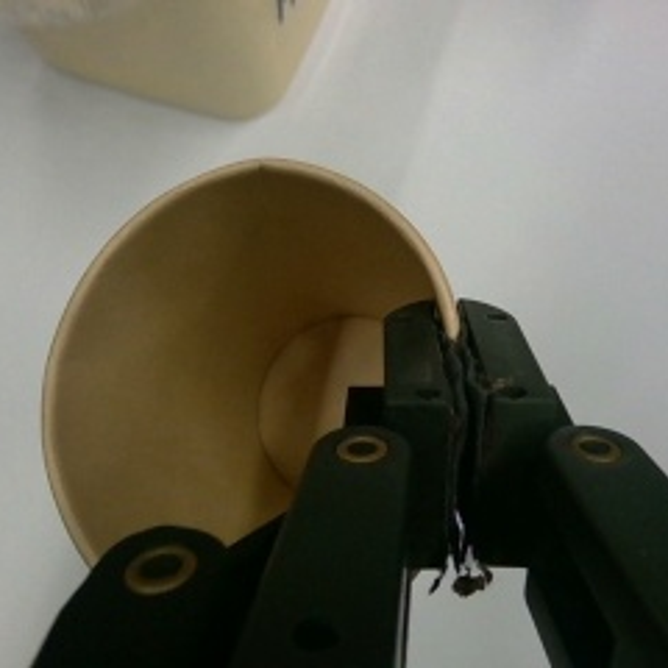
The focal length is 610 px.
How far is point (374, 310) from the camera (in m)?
0.182
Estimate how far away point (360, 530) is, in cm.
6.0
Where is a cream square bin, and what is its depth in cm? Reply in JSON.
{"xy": [204, 54], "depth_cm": 26.6}
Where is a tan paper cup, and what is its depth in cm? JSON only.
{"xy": [215, 343], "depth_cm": 16.5}
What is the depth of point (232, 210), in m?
0.125
